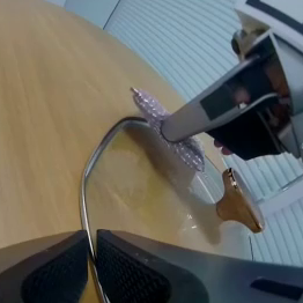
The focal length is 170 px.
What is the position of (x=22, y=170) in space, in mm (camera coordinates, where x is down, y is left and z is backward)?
(16, 95, -107)

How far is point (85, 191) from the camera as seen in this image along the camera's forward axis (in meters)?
0.137

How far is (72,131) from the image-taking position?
16.5 centimetres

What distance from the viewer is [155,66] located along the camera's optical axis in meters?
0.651

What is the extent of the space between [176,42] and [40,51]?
508 mm

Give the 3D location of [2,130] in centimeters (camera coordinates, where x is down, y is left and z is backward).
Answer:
(-1.8, 12.1, -10.9)

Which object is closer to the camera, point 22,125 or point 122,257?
point 122,257

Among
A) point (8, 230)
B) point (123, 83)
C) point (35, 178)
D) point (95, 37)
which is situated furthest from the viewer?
point (95, 37)

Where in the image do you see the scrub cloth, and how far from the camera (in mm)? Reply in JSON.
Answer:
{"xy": [149, 107], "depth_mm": 191}

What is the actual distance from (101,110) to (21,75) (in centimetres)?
11.1

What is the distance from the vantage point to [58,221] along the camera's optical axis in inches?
4.27

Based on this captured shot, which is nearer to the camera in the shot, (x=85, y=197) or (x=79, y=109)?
(x=85, y=197)

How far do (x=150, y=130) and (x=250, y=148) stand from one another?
143mm

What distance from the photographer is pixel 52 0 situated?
1.178 m

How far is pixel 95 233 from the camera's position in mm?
123

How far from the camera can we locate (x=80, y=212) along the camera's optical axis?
0.125 metres

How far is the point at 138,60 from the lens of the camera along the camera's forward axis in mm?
506

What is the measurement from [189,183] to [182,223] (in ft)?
0.238
